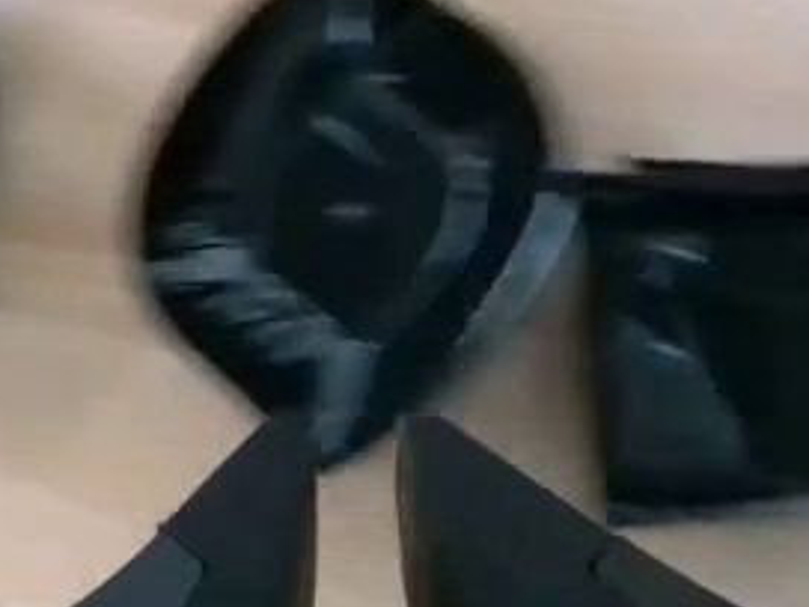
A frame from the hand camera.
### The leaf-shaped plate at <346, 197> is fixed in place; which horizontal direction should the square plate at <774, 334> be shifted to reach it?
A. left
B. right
A

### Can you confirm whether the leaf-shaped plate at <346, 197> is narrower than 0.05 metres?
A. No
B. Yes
A

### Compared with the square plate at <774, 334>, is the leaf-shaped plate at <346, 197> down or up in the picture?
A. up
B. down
A

